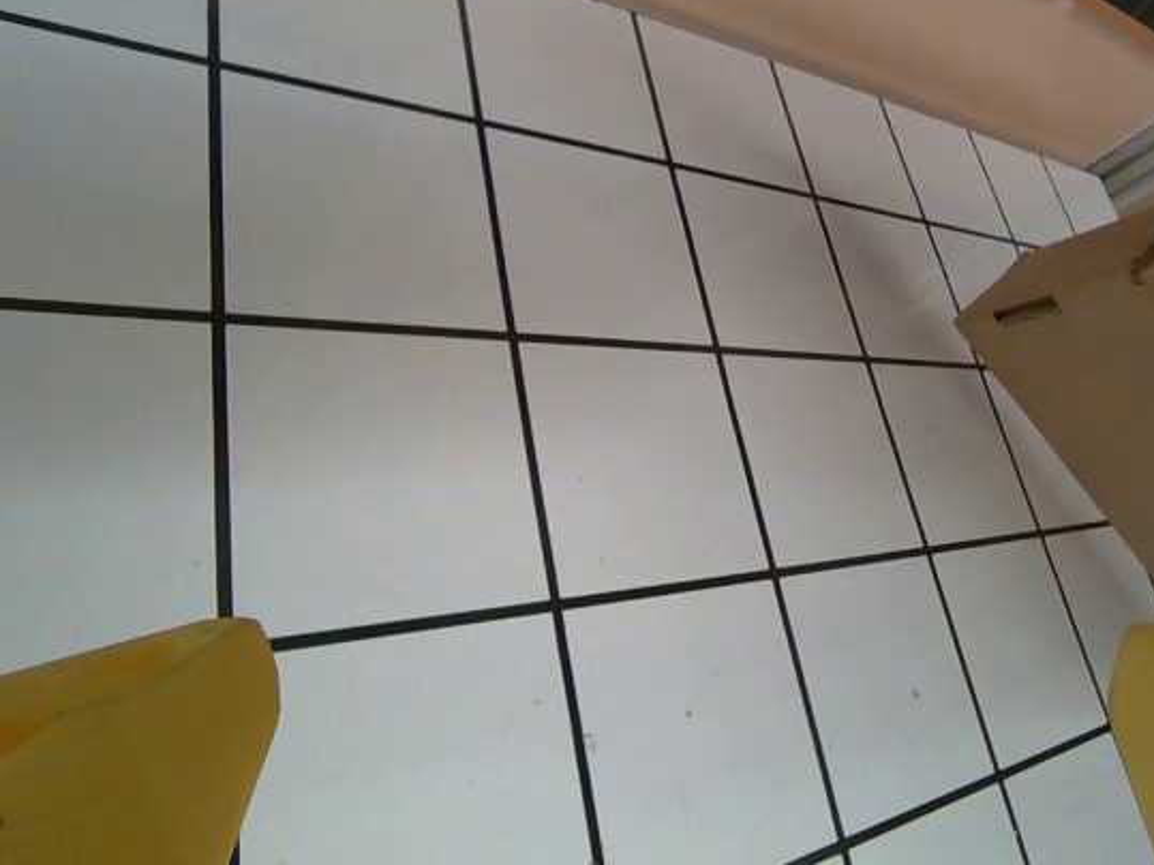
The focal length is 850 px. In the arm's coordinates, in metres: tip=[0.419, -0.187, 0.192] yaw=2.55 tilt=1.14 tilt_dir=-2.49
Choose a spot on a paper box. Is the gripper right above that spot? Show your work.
Paper box: at (1114, 375)
Where the gripper would land: (288, 796)
Offset right in the picture ~ 0.200 m
Offset up in the picture ~ 0.127 m
Picture right, in the arm's axes = (cos(yaw), sin(yaw)) = (cos(2.55), sin(2.55)) = (-0.830, 0.558)
Picture up, in the arm's axes = (-sin(yaw), cos(yaw)) = (-0.558, -0.830)
Move = offset right * picture right + offset up * picture up = 0.200 * (-0.830, 0.558) + 0.127 * (-0.558, -0.830) = (-0.237, 0.006) m
Goal = tip + move = (0.419, -0.187) + (-0.237, 0.006) = (0.182, -0.181) m
Length of the move = sqrt((-0.237)**2 + 0.006**2) = 0.237 m
Lined up (within 0.02 m)? 0.237 >= 0.02, so no
